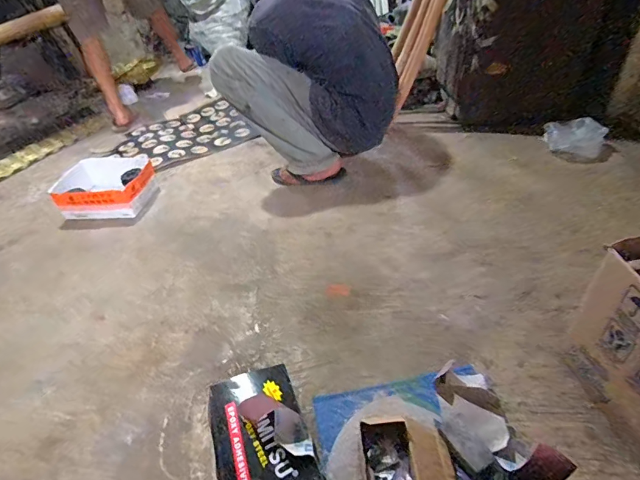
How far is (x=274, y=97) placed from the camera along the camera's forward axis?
3.882 ft

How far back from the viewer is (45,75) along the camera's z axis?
2.08 metres

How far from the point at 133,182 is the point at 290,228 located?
548 millimetres

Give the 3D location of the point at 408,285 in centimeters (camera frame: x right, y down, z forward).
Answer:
(20.8, 10.7, 96.3)

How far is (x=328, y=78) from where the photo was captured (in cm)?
128.5

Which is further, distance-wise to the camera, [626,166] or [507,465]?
[626,166]

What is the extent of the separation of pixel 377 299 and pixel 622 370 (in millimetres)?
460

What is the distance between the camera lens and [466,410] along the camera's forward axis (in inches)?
26.81

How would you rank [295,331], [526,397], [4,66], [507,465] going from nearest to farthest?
[507,465] → [526,397] → [295,331] → [4,66]

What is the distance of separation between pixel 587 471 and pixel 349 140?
1.06 meters

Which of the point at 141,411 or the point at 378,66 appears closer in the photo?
the point at 141,411

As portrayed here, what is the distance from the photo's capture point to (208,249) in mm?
1153

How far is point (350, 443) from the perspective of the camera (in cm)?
67.0

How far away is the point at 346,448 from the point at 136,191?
40.20 inches

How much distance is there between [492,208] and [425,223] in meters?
0.22

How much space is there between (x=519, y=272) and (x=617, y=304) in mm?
353

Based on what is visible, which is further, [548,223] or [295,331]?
[548,223]

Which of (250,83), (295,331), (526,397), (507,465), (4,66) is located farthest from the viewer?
(4,66)

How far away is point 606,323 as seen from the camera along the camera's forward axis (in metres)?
0.65

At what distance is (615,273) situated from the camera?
62.4 centimetres

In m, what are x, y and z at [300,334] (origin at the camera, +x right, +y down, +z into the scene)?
(-0.043, 0.205, 0.892)

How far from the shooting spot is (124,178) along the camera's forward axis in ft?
4.44

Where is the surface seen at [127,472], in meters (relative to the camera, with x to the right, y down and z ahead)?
(-0.322, 0.389, 0.685)
